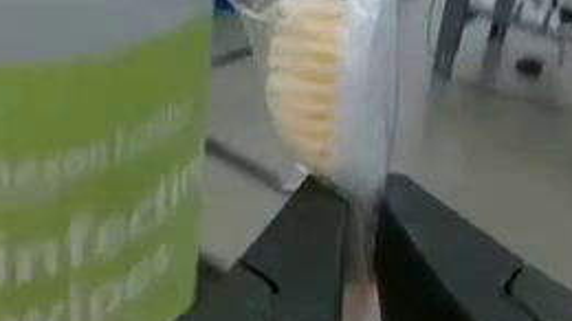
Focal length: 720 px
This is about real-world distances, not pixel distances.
Query: dist the spot at [232, 108] to the spot at [273, 5]?
Result: ~225.4 cm
Query: How do the spot at [509, 47] and the spot at [104, 137] compare, which is closer to the camera?
Result: the spot at [104, 137]
Query: How much greater is the camera distance to the spot at [232, 108] than to the spot at [168, 58]?
Result: ~219.7 cm
